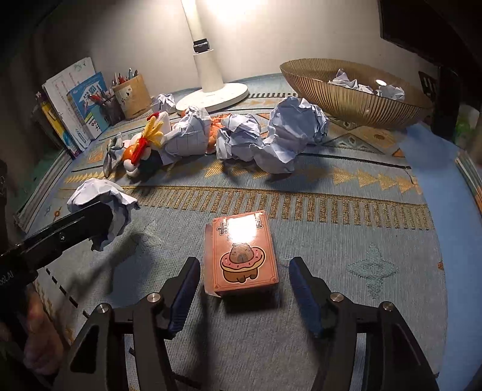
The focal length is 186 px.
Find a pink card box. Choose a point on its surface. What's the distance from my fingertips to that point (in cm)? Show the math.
Where the fingertips would meet: pixel (244, 264), depth ≈ 12.9 cm
Pink card box: pixel (243, 255), depth ≈ 11.4 cm
Forward = object depth - fingertip depth = 11.4 - 12.9 = -1.5 cm
Right of the fingertips ≈ -0.1 cm
Down from the fingertips ≈ -1.0 cm
Straight-line distance = √(forward² + right² + down²) = √((-1.5)² + (-0.1)² + (-1.0)²) = 1.8 cm
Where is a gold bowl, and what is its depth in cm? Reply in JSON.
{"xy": [346, 93], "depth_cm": 14.8}
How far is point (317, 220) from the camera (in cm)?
14.3
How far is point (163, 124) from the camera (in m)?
0.189
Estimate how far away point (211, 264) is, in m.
0.112
